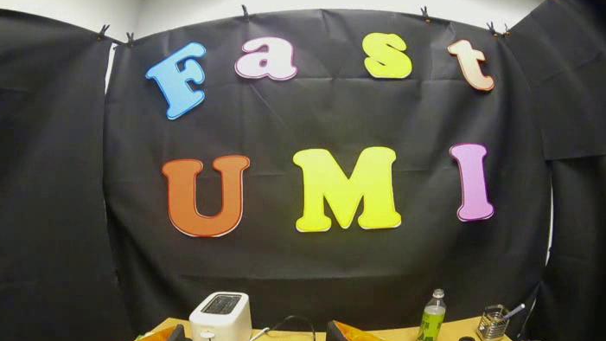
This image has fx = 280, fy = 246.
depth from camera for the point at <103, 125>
86.9 centimetres
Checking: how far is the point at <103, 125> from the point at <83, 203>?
38.5 centimetres
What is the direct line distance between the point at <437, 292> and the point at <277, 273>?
47.4 centimetres
